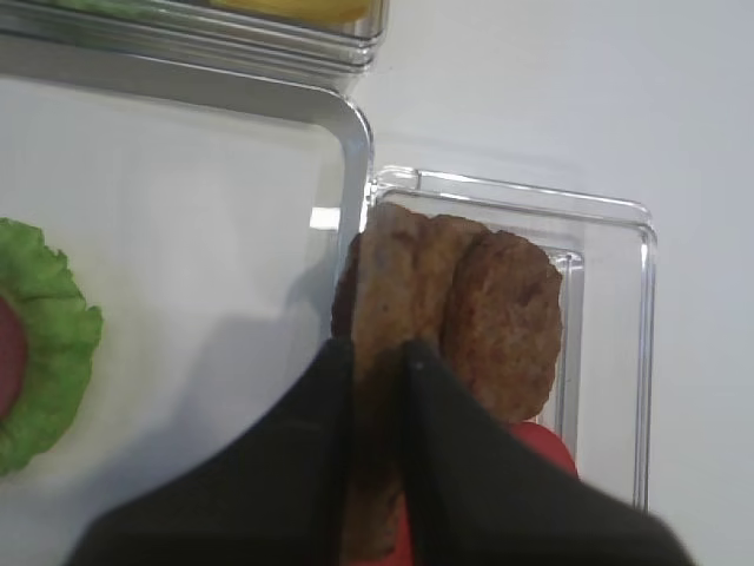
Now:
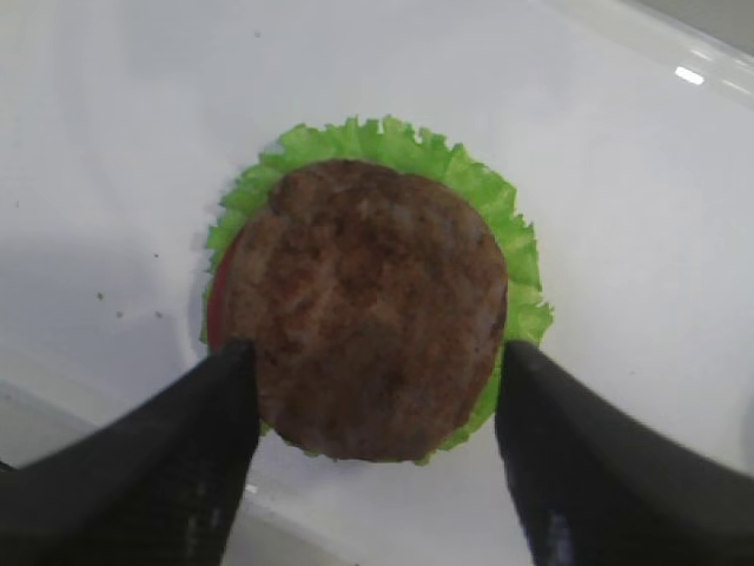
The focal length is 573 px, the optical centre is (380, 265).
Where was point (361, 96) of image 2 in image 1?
out of view
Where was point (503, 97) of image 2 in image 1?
out of view
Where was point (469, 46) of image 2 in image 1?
out of view
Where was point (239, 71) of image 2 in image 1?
out of view
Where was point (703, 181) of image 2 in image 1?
[175, 200]
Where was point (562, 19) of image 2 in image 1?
[25, 114]
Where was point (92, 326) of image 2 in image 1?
out of view
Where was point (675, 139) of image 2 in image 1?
[143, 177]
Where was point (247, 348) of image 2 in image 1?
on the gripper
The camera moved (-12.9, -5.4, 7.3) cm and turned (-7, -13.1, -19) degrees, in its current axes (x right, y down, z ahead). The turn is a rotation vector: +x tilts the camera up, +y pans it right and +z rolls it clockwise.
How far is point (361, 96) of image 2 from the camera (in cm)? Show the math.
Match in image 1: out of view, so can't triangulate
Depth ~ 20.9 cm
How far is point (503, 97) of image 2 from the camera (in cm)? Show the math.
Match in image 1: out of view, so can't triangulate
Depth ~ 20.8 cm
